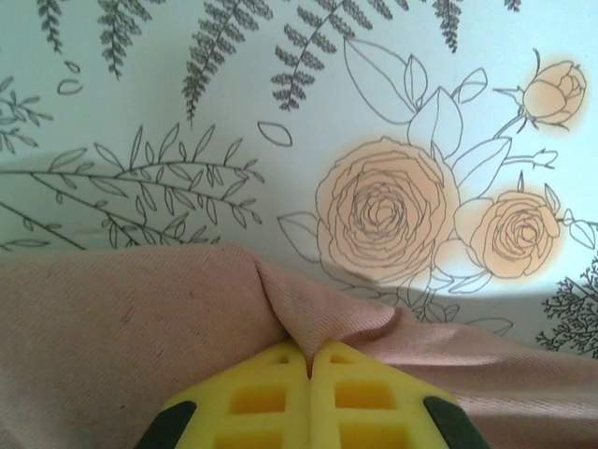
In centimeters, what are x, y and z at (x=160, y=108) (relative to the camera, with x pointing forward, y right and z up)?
(8.3, -3.3, 2.7)

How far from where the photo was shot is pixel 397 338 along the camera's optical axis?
0.310ft

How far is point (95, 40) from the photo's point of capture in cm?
7.8

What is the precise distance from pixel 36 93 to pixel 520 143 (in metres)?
0.120

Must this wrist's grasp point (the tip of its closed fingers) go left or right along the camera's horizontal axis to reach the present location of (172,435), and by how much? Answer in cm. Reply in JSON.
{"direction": "left", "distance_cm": 2.2}

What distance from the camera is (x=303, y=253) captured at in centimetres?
9.5

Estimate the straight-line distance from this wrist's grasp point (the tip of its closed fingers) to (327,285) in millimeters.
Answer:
19

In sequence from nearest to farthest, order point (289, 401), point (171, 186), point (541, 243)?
point (289, 401)
point (171, 186)
point (541, 243)

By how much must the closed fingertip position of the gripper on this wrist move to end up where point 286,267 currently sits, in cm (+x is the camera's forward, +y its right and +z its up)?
(0.1, -0.6, 2.3)

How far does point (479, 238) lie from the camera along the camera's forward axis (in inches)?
4.06

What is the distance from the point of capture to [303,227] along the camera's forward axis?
9.4cm

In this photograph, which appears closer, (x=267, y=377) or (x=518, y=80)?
(x=267, y=377)

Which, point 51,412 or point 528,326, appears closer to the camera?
point 51,412

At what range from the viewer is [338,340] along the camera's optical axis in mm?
89

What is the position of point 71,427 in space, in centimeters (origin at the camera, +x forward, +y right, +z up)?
(7.9, -5.1, -4.4)

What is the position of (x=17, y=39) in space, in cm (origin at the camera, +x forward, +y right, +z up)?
(7.6, -6.0, 3.9)

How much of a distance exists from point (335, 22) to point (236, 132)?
3.5 cm

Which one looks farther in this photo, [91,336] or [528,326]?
[528,326]

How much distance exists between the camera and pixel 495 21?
9.2 cm

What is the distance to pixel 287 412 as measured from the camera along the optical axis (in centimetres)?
6.1

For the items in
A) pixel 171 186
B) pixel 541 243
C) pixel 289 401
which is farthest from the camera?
pixel 541 243

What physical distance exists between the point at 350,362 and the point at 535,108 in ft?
0.275

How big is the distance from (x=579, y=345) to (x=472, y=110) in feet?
0.279

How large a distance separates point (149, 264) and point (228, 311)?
20mm

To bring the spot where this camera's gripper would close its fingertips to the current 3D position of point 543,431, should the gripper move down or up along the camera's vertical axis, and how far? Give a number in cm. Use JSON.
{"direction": "down", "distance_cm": 2.2}

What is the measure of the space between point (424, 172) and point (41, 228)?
9.5 centimetres

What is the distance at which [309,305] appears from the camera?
0.087 metres
